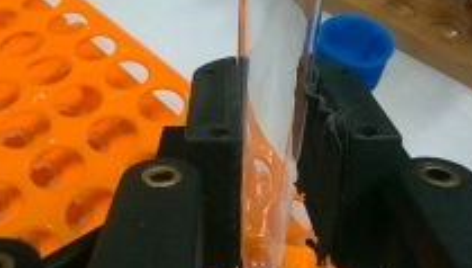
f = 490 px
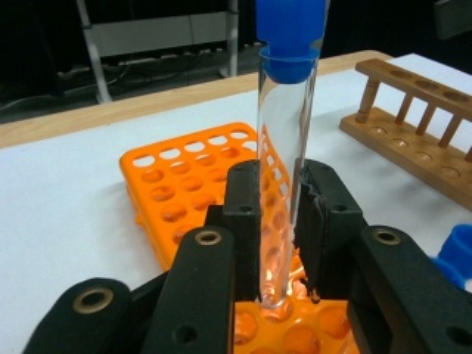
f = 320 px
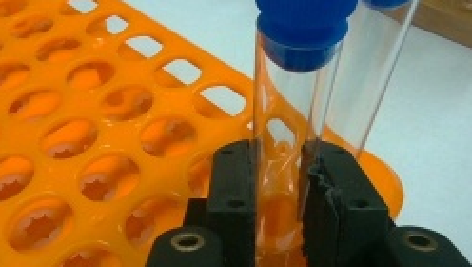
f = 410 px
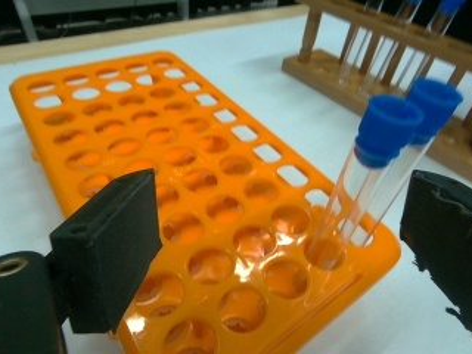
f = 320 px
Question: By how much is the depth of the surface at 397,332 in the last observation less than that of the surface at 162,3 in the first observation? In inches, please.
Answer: 5.8 inches

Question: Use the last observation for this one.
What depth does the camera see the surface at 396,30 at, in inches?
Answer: 10.4 inches

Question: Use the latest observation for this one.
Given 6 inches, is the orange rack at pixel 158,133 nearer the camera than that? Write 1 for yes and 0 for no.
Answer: 0

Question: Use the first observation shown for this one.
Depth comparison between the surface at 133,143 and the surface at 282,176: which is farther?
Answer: the surface at 133,143

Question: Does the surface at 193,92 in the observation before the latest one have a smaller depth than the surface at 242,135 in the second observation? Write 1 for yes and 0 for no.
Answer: 1

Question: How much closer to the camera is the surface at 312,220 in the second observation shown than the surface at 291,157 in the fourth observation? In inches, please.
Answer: 4.2 inches

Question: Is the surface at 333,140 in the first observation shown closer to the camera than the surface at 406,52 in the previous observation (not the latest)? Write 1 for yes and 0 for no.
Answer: 1

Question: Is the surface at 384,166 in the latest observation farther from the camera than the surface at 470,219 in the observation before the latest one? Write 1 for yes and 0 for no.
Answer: 0

